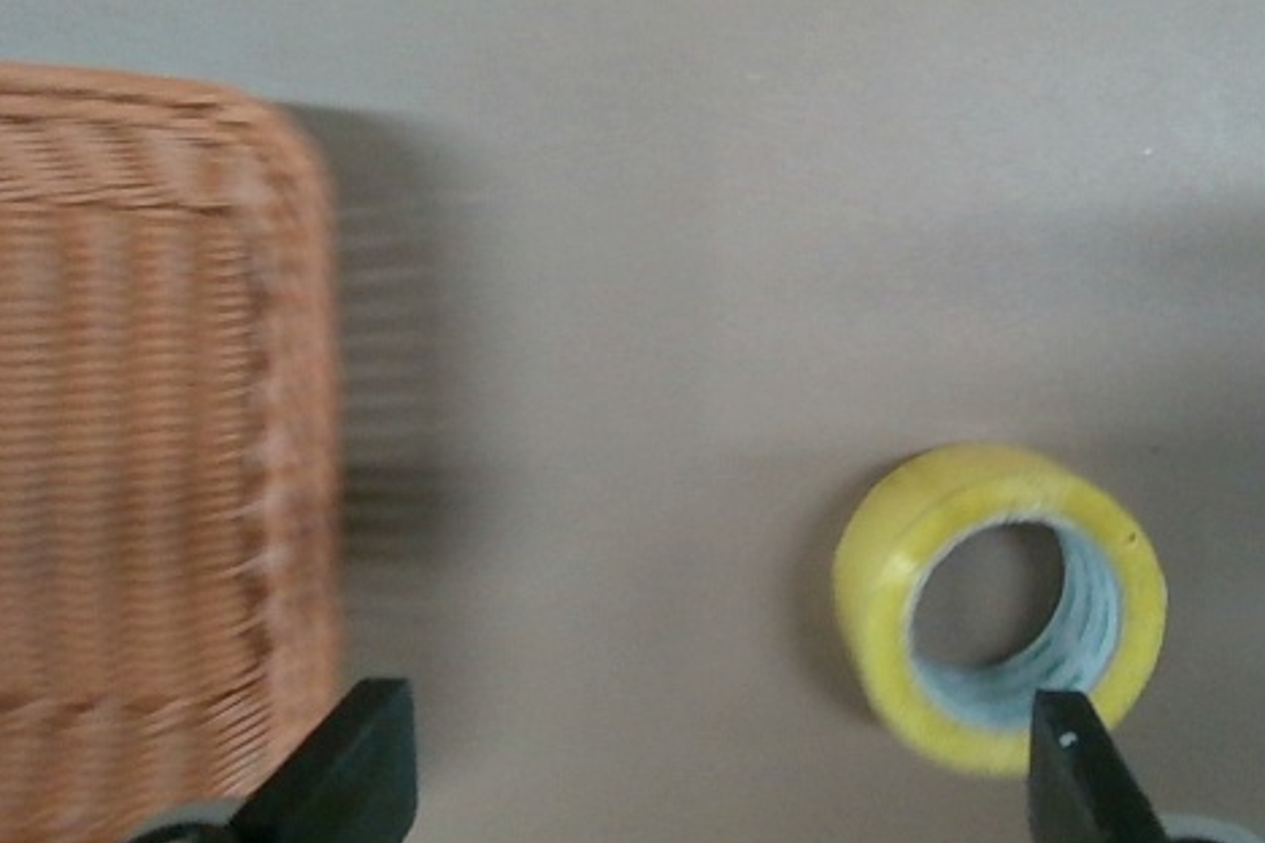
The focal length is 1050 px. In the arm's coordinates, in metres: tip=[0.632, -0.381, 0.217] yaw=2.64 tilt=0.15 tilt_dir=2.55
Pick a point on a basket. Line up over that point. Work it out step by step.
Basket: pixel (128, 609)
Where the gripper would land: (673, 459)
Offset right in the picture ≈ -0.189 m
Offset up in the picture ≈ -0.044 m
Picture right, in the arm's axes = (cos(yaw), sin(yaw)) = (cos(2.64), sin(2.64)) = (-0.877, 0.481)
Picture up, in the arm's axes = (-sin(yaw), cos(yaw)) = (-0.481, -0.877)
Move = offset right · picture right + offset up · picture up = -0.189 · (-0.877, 0.481) + (-0.044) · (-0.481, -0.877) = (0.187, -0.052) m
New position = tip + move = (0.632, -0.381) + (0.187, -0.052) = (0.819, -0.433) m
Length of the move = √(0.187² + (-0.052)²) = 0.194 m
Lined up before moving (within 0.02 m)? 0.194 ≥ 0.02, so no
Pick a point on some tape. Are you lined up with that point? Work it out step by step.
Tape: pixel (963, 717)
Where the gripper would land: (673, 459)
Offset right in the picture ≈ 0.098 m
Offset up in the picture ≈ -0.089 m
Picture right, in the arm's axes = (cos(yaw), sin(yaw)) = (cos(2.64), sin(2.64)) = (-0.877, 0.481)
Picture up, in the arm's axes = (-sin(yaw), cos(yaw)) = (-0.481, -0.877)
Move = offset right · picture right + offset up · picture up = 0.098 · (-0.877, 0.481) + (-0.089) · (-0.481, -0.877) = (-0.043, 0.125) m
New position = tip + move = (0.632, -0.381) + (-0.043, 0.125) = (0.589, -0.256) m
Length of the move = √((-0.043)² + 0.125²) = 0.132 m
Lined up (within 0.02 m)? 0.132 ≥ 0.02, so no
